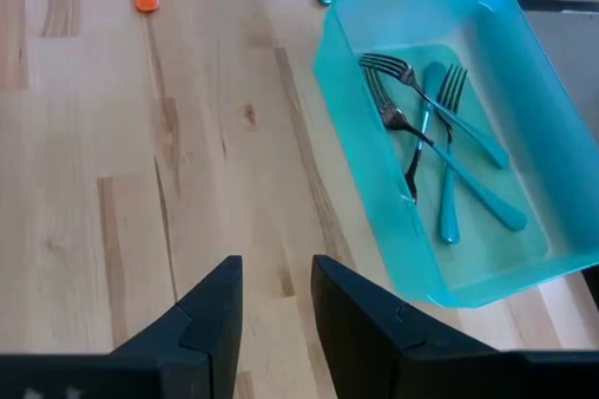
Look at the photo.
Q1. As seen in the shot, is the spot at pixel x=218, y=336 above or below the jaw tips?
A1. Below.

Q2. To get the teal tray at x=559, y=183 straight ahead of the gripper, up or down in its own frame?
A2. Down.

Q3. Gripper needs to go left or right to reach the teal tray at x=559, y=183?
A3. Right.

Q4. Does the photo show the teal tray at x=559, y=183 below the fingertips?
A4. No.

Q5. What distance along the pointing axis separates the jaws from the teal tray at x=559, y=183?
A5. 22.8 centimeters.

